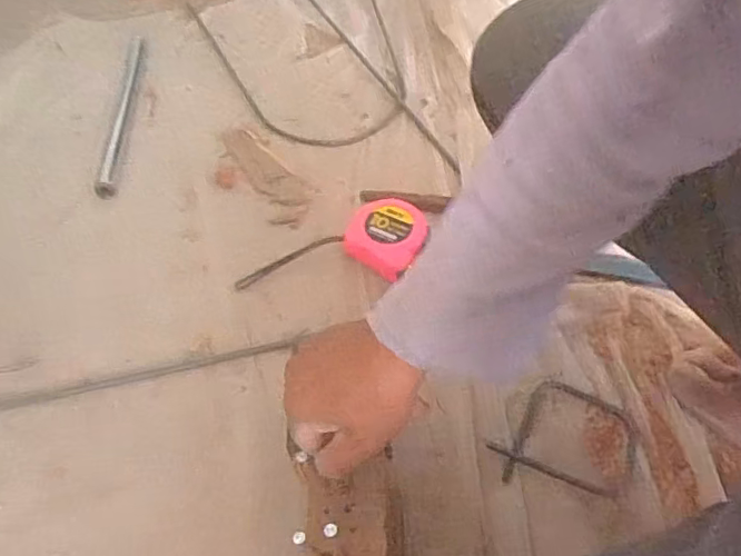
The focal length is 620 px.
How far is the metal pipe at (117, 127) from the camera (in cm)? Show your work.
Opposite edges: (135, 37), (103, 198)
Actual span: about 23.3 cm
Span in pixels = sqrt((135 - 103)^2 + (198 - 37)^2) = 164 px
Distance from the camera = focal length * actual span / span in pixels = 620 * 23.3 / 164 = 88.1 cm
